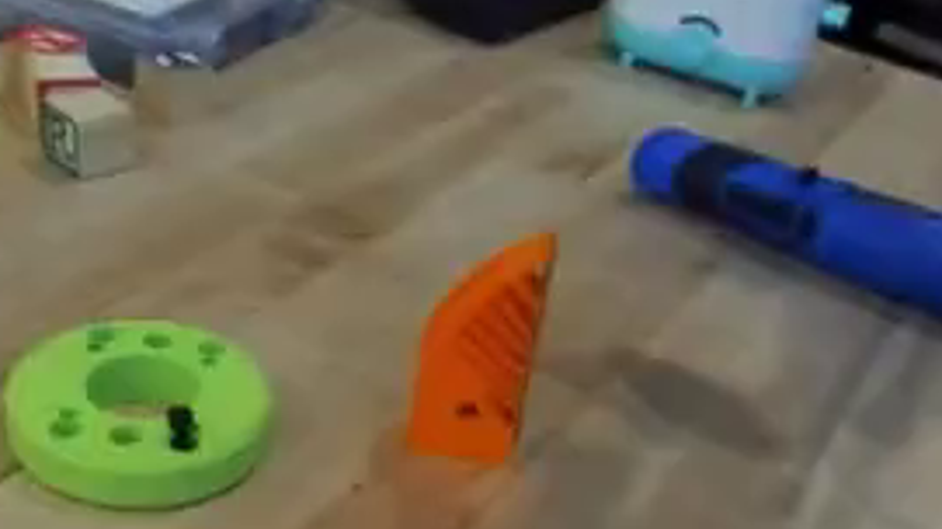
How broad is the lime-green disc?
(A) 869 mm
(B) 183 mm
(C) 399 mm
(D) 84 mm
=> D
